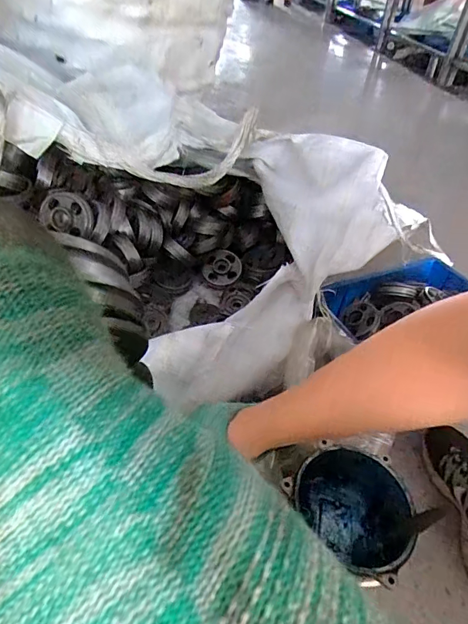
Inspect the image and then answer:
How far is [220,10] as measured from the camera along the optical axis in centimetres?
161.1

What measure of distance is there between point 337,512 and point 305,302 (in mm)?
343

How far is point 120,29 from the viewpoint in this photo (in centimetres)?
142.1

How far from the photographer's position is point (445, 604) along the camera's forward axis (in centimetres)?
60.5

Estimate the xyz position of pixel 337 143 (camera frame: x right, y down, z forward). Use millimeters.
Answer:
(210, -343, 837)

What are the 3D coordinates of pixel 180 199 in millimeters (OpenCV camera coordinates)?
(-120, -254, 927)

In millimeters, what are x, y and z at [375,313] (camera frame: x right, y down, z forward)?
(291, 3, 844)

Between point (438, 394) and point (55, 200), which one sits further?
point (55, 200)

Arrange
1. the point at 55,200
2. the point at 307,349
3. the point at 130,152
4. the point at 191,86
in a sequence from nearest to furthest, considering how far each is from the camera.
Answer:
the point at 307,349, the point at 55,200, the point at 130,152, the point at 191,86

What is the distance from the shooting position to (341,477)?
572mm

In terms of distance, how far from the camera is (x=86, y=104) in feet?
2.605

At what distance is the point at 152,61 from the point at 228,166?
47.37 inches

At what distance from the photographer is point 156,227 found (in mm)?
826

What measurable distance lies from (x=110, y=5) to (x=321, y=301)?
1.299 metres

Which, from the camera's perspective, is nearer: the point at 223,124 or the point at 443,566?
the point at 443,566

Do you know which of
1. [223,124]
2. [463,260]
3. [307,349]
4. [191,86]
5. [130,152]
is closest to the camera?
[307,349]

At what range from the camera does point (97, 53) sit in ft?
4.743

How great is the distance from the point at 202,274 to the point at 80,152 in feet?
1.074

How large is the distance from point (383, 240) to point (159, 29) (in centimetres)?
129.6

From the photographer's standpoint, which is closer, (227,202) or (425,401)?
(425,401)

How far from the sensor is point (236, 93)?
2316mm

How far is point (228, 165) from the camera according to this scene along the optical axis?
2.129 ft

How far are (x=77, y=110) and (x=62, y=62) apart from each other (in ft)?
2.910
